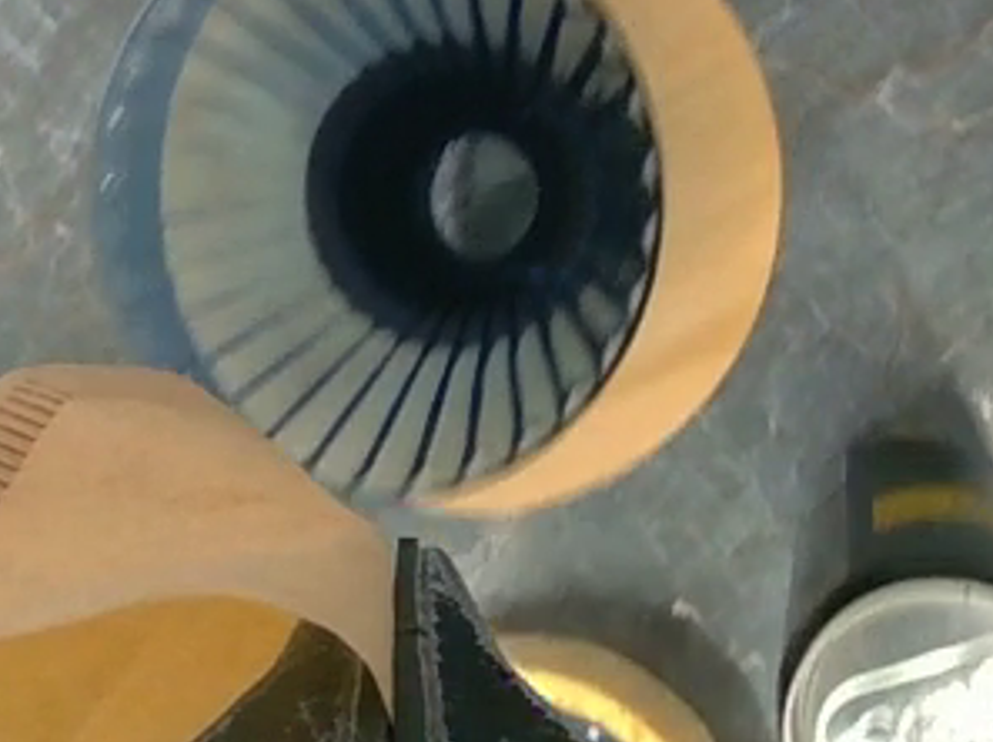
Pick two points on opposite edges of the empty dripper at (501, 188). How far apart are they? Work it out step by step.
Physical span: about 11.8 cm
Opposite edges: (98, 188), (780, 188)
Apparent span = 780 - 98 = 682 px
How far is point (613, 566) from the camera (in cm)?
41.9
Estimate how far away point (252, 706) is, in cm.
9.9
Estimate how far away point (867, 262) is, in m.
0.386
